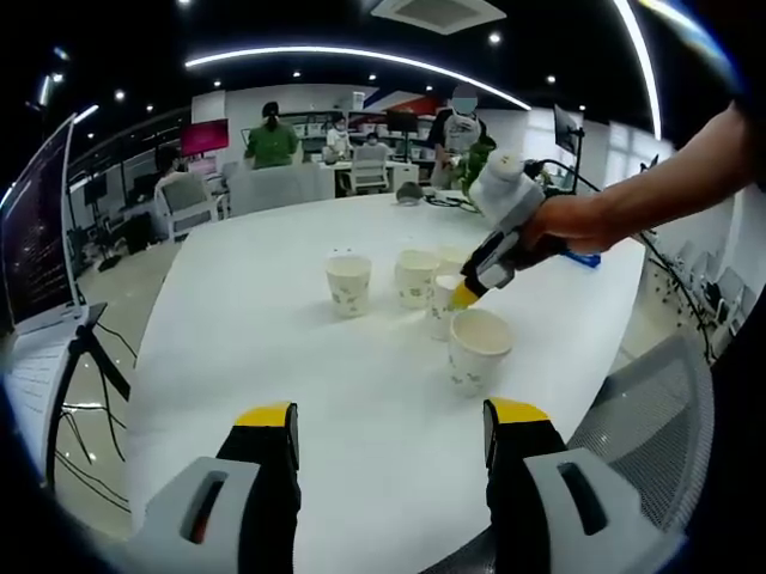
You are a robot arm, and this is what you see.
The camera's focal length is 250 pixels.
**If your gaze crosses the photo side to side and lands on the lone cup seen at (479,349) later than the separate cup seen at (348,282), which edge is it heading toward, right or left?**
right

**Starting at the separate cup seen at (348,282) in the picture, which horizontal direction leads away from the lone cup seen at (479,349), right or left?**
left

